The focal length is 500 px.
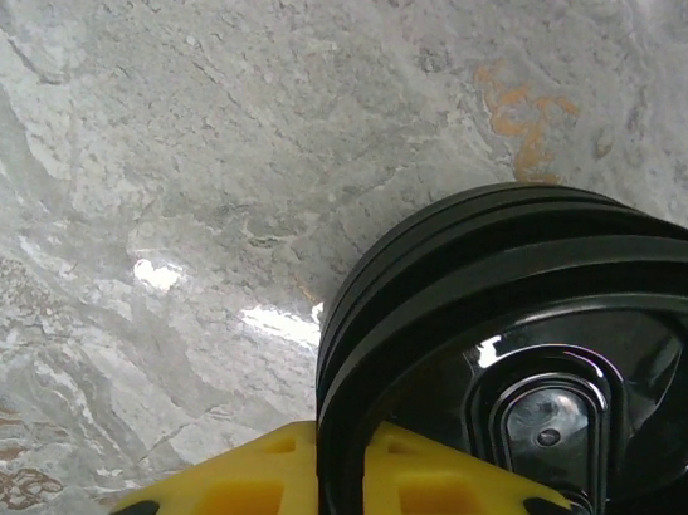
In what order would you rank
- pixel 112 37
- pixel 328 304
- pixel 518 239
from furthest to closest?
pixel 328 304 → pixel 112 37 → pixel 518 239

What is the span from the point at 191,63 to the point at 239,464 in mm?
88

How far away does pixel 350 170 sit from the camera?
4.82 inches

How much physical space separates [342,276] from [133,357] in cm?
6.3

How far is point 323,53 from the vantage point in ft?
0.37

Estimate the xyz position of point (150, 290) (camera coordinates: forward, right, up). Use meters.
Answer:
(0.129, -0.051, -0.009)

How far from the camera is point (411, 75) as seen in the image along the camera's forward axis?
116 mm

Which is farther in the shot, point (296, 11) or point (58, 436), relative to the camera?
point (58, 436)

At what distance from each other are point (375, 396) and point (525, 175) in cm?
7.8

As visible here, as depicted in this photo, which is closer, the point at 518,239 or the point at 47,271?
the point at 518,239

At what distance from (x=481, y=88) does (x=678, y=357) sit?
0.07m

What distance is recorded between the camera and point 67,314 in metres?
0.13

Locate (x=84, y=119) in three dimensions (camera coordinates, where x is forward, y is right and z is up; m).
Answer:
(0.115, -0.062, 0.033)

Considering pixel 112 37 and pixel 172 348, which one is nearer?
pixel 112 37

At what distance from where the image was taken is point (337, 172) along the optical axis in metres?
0.12

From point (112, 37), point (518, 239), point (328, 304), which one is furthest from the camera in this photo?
point (328, 304)

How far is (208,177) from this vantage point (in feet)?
0.40

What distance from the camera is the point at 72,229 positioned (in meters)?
0.12

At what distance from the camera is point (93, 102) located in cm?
11.4

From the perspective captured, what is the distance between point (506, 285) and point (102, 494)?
145 mm

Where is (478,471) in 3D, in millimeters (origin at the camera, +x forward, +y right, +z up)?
(70, 19, -30)

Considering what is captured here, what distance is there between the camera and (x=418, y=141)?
0.12m

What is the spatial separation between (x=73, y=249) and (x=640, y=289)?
0.12 meters
